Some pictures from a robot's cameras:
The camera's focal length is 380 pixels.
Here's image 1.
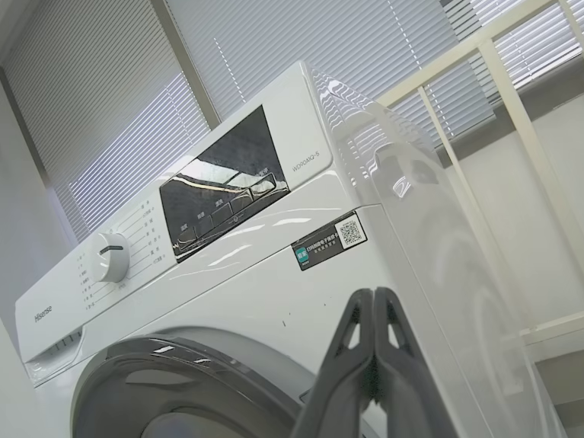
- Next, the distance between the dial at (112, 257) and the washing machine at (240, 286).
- Roughly 167 millimeters.
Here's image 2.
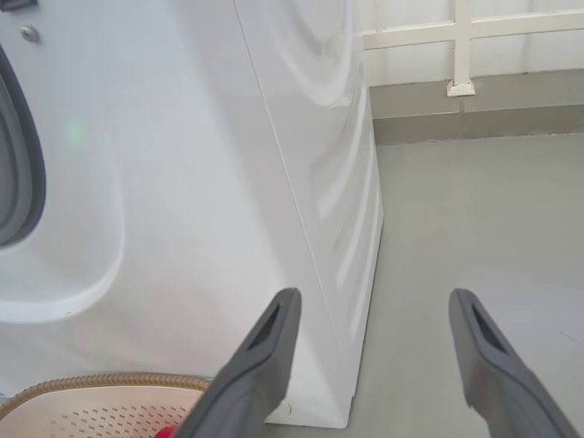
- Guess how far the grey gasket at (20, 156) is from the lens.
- Roughly 284 millimeters.
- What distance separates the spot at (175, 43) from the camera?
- Roughly 189 millimeters.
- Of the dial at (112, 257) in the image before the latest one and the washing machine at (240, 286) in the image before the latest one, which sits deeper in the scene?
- The dial.
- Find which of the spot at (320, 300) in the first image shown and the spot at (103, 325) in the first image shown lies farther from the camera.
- The spot at (103, 325) in the first image shown.
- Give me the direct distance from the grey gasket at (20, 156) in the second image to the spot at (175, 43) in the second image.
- Roughly 163 millimeters.
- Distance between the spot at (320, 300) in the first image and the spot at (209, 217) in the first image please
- Roughly 137 millimeters.
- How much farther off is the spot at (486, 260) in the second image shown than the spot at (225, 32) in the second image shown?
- Roughly 378 millimeters.
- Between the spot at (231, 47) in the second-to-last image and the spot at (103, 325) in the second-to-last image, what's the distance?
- Roughly 1192 millimeters.
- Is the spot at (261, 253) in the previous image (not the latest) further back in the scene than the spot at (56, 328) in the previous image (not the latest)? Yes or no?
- No.
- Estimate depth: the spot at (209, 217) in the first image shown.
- Roughly 364 millimeters.
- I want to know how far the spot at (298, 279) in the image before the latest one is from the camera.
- Roughly 302 millimeters.
